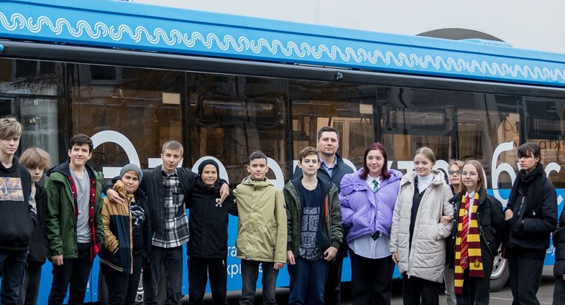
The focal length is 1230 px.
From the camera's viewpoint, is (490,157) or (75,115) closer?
(75,115)

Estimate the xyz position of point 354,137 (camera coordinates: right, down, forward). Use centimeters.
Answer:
(81, -17, 1406)

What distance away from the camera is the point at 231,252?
12.8m

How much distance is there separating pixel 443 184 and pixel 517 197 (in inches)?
26.1

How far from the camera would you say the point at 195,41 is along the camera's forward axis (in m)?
12.4

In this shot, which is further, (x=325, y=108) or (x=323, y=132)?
(x=325, y=108)

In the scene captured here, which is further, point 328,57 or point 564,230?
point 328,57

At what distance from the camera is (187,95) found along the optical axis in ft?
39.8

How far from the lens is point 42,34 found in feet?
35.9

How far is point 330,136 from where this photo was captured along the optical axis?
11.0 m

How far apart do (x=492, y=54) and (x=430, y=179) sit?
6.14 meters

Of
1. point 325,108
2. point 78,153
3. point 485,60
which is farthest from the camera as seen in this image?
point 485,60

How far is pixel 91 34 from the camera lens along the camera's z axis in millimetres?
11363

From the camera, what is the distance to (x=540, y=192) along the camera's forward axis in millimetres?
10310

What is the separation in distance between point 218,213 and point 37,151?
176cm

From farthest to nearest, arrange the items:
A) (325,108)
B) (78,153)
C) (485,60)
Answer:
(485,60), (325,108), (78,153)

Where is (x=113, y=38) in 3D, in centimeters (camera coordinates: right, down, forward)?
(-161, -108, 1156)

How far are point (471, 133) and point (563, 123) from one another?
2331mm

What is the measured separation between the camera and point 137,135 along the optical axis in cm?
1159

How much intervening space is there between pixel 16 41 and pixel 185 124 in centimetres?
206

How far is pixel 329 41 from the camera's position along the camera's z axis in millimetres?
14033

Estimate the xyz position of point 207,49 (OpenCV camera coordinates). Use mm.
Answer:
(-765, -1047, 12458)

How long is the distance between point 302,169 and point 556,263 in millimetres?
2282
